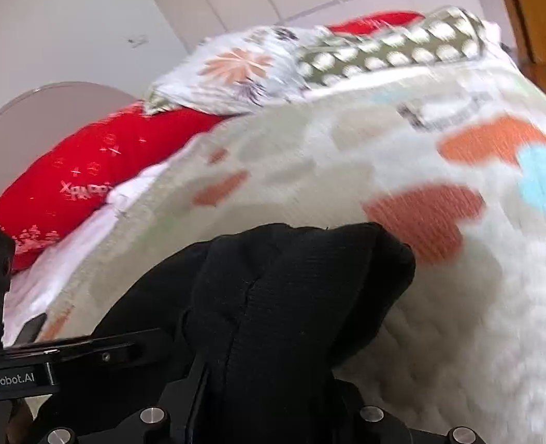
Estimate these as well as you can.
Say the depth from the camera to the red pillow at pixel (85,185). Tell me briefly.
Its depth is about 0.792 metres.
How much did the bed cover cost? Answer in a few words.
Can't tell from the photo.
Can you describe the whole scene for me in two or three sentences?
A dark, crumpled piece of fabric stands up in the foreground, with part of a black gripper at the left edge. Behind it is a bed with a pale cover printed with large orange-red, beige and light blue shapes. Patterned and red pillows lie toward the back of the bed.
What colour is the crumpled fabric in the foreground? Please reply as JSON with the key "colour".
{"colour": "black"}
